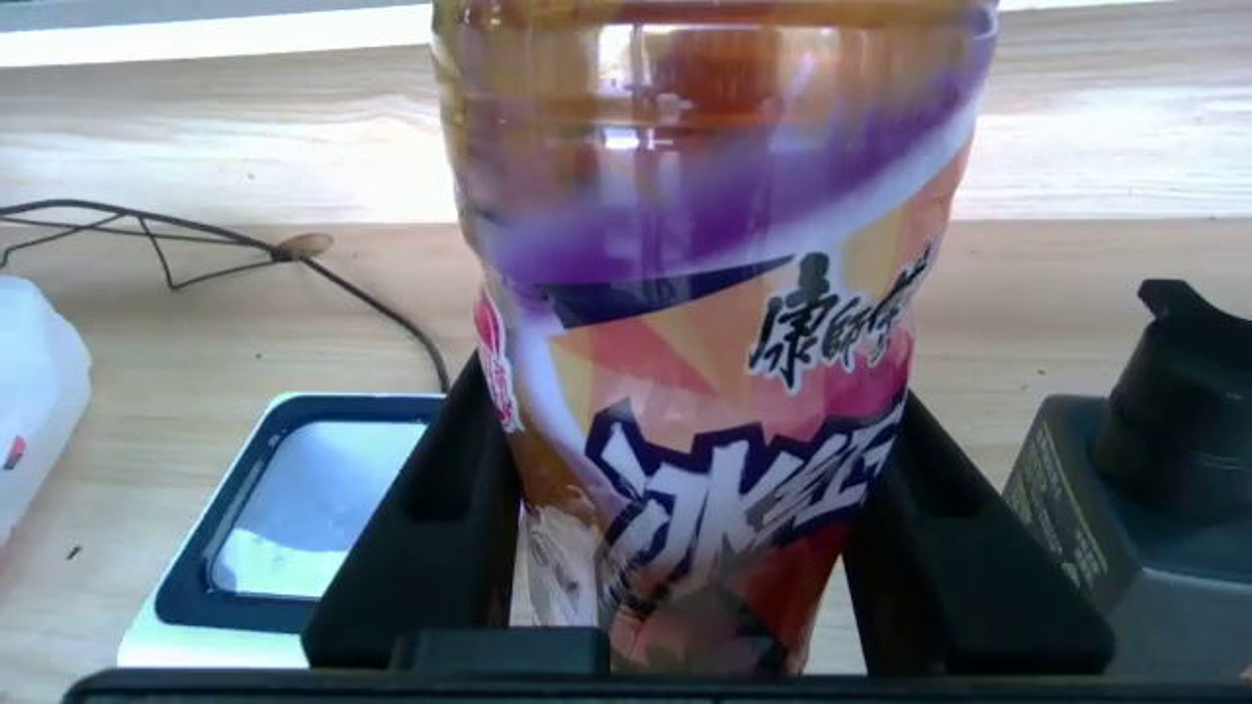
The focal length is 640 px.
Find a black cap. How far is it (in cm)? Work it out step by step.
Pixel: (1170, 450)
Edges: (1171, 280), (1171, 513)
Size in pixels = 513 - 280 = 233 px
Physical size ≈ 5.3 cm
Depth = focal length × physical size / size in pixels = 640 × 5.3 / 233 = 14.6 cm
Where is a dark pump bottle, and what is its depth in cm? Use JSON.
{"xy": [1127, 489], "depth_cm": 14.6}
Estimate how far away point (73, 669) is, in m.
0.242
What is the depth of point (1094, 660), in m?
0.063
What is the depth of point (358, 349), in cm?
39.4
